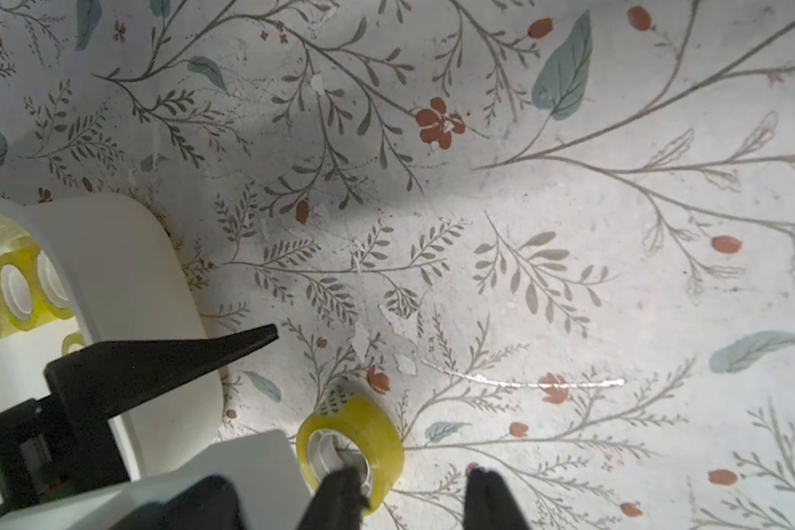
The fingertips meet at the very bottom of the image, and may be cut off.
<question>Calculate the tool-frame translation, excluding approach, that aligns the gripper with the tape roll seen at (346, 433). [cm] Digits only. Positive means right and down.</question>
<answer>(-3.3, 11.1)</answer>
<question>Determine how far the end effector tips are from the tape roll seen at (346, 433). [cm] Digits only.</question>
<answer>15.8</answer>
